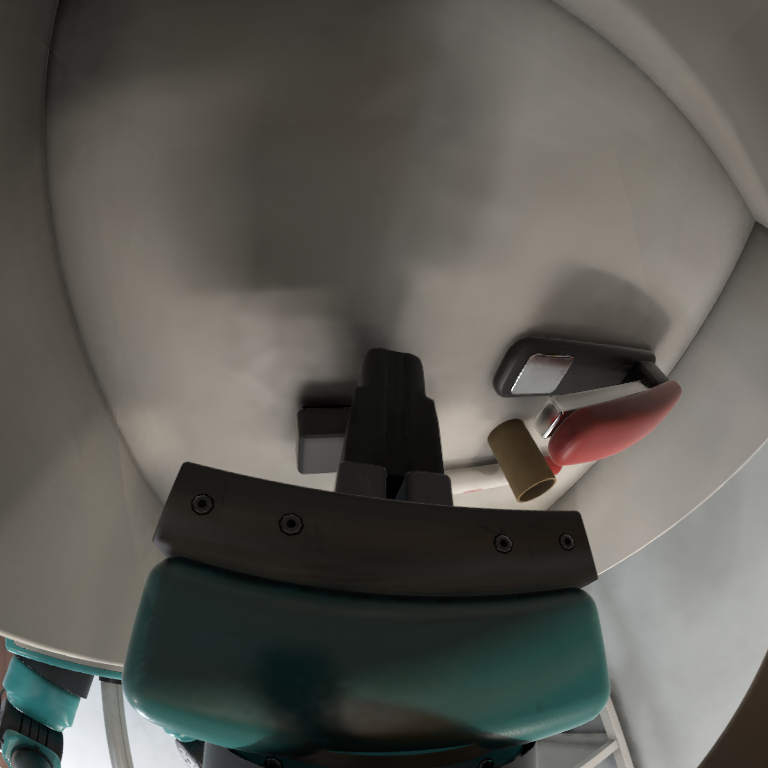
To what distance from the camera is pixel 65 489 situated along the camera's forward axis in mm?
80

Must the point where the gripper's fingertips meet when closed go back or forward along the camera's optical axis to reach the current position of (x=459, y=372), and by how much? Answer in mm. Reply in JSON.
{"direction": "forward", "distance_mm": 30}

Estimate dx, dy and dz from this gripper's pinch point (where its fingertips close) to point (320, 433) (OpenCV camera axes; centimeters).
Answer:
(-2.7, 1.9, 0.8)

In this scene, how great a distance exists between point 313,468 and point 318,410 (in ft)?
0.09

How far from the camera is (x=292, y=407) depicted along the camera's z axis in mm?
151

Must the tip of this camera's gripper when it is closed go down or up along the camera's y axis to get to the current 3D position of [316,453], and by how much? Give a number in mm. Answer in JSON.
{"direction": "down", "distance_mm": 29}

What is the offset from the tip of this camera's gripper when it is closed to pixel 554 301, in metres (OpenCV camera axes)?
(0.080, -0.041, 0.012)

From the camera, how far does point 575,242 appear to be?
12.3cm

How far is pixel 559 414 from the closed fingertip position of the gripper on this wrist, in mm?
76

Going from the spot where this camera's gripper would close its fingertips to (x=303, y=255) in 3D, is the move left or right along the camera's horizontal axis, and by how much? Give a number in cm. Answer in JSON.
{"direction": "left", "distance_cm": 2.7}

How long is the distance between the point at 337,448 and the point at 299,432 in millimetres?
19

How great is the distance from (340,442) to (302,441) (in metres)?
0.02

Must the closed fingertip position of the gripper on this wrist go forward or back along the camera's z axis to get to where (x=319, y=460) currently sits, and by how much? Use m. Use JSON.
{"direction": "forward", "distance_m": 0.019}

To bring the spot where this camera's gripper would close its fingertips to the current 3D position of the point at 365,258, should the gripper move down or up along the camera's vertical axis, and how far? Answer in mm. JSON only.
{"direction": "up", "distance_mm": 45}

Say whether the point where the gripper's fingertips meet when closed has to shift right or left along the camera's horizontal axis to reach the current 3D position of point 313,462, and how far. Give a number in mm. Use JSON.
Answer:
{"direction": "left", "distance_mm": 32}

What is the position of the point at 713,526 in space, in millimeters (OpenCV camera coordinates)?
(715, 309, 443)

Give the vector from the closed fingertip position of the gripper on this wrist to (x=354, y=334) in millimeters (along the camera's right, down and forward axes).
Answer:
(-12, -21, 1)

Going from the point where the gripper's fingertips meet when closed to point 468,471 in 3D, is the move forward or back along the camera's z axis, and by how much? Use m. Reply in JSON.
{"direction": "forward", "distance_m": 0.092}

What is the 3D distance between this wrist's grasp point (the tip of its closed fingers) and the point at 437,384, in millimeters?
41

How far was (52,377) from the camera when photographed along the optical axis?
0.08 meters
